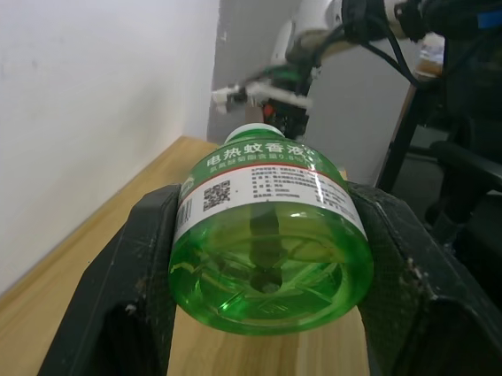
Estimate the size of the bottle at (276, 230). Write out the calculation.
Actual span ~ 4.7 cm
Edge pixels: (261, 333), (290, 141)
Span in pixels = sqrt((290 - 261)**2 + (333 - 141)**2) = 194 px
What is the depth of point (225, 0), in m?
0.640
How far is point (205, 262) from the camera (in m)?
0.069
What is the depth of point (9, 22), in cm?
24.6
